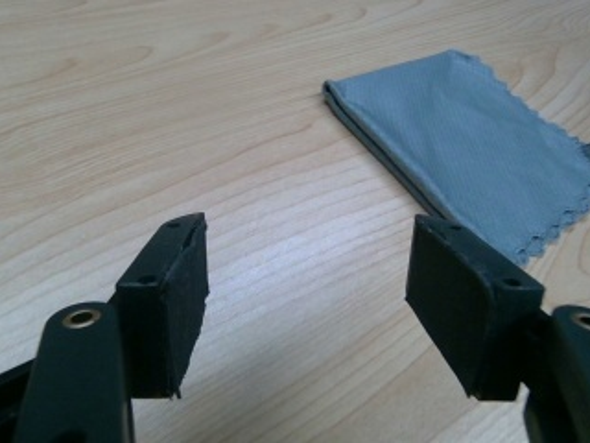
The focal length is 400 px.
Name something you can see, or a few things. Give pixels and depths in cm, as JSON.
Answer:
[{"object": "cloth", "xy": [474, 146], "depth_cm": 22.0}]

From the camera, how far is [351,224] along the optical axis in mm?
174

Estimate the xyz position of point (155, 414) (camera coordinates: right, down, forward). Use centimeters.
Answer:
(-4.1, 5.7, 11.5)

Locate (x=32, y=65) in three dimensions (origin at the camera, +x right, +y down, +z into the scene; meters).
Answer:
(-0.137, -0.081, 0.198)

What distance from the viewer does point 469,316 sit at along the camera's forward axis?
0.249ft

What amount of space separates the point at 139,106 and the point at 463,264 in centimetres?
17.2

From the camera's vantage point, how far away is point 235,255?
15.3 centimetres

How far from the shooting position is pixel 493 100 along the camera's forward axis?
251 mm

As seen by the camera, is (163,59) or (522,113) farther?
(522,113)

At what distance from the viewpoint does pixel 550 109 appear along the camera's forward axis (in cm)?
26.3

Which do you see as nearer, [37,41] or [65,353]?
[65,353]

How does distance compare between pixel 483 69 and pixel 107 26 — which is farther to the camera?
pixel 483 69

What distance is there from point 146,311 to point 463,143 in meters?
0.201

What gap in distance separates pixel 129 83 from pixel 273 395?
0.169m

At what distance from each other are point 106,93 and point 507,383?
8.02 inches

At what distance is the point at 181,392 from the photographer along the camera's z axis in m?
0.120

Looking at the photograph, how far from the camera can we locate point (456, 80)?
0.835ft

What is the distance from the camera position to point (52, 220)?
0.147m
